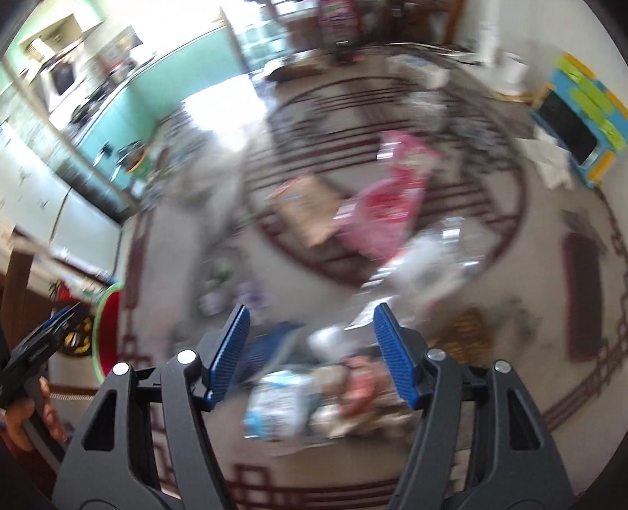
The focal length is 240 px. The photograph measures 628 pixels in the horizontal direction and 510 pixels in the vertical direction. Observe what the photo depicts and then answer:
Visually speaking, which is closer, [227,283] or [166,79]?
[227,283]

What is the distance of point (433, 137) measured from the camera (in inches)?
11.64

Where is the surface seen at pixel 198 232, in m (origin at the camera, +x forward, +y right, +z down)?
(0.309, -0.160, -0.030)

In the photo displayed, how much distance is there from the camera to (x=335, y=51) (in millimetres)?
402

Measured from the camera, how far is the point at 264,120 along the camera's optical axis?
386 millimetres

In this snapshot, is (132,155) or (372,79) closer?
(372,79)

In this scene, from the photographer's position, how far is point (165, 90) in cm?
180.0

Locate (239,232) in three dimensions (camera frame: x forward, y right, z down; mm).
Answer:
(293, -93, -27)

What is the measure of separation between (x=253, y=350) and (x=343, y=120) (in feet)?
1.145

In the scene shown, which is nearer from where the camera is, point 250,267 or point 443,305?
point 443,305

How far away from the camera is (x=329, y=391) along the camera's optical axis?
0.534 ft

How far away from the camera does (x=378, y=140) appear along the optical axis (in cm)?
31.0

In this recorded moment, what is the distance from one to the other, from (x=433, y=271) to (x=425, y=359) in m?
0.115

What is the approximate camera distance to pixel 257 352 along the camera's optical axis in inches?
9.08

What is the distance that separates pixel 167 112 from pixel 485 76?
297.9 centimetres

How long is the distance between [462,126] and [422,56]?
0.319 metres

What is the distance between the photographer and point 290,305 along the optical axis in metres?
0.244
